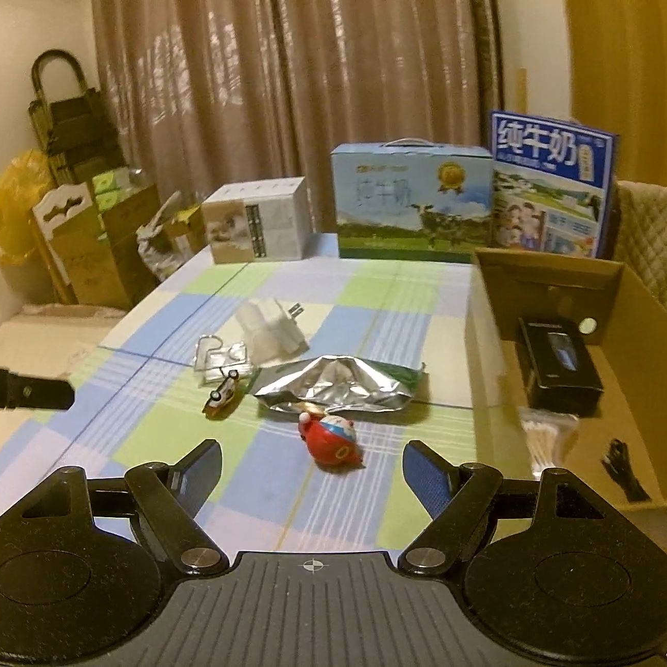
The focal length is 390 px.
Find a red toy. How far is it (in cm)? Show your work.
Pixel: (331, 436)
Edges: (302, 438), (355, 438)
Size in pixels = 355 - 302 = 53 px
Actual size ≈ 4.8 cm
Distance from the camera = focal length · actual size / size in pixels = 390 · 4.8 / 53 = 35.3 cm
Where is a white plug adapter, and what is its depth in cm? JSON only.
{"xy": [277, 328], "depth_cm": 45.7}
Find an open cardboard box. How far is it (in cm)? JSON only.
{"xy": [631, 379], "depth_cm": 33.7}
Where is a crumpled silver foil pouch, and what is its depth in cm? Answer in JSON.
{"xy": [339, 385], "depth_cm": 39.8}
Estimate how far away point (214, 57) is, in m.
1.239
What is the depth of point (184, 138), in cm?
151.6
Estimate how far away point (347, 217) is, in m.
0.642
